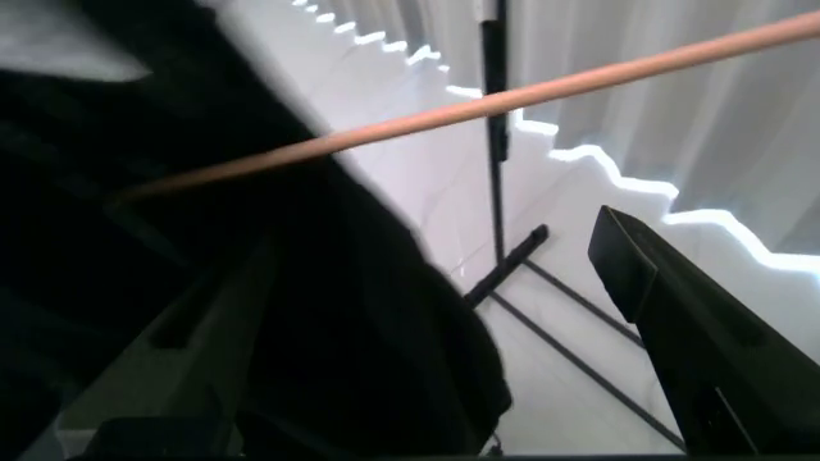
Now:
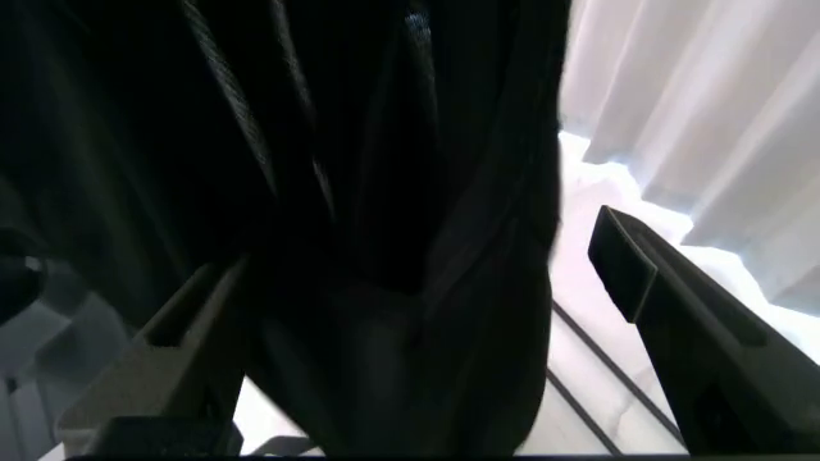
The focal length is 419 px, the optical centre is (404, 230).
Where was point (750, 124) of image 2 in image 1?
[706, 85]
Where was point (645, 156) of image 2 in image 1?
[614, 133]
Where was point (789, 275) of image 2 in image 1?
[781, 221]
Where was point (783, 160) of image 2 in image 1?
[746, 113]
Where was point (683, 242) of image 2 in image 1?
[672, 210]
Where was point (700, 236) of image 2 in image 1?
[687, 201]
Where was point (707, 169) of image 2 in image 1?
[678, 134]
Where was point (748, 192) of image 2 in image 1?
[722, 149]
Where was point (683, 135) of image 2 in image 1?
[646, 106]
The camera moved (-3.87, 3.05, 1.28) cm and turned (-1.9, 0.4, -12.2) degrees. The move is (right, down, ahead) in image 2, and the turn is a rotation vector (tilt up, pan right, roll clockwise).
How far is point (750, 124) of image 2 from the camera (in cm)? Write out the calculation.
Match in image 1: (706, 85)
Lens distortion: small
With the camera's turn undone = (706, 85) rotated by (1.9, -0.4, 12.2) degrees = (730, 138)
Parallax in x = 730 - 750 = -20 px
Pixels from centre = 730 - 404 = 326 px
Depth = (focal length · move right - pixels from centre · move ahead) / parallax = (419 · (-3.87) - 326 · 1.28) / (-20) = (-1621.53 - 417.28) / (-20) = -2038.81 / (-20) = 101.9 cm
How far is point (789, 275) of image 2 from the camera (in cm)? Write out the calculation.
Match in image 1: (781, 221)
Lens distortion: too large to triangulate
Depth by eye ≈ 105.9 cm
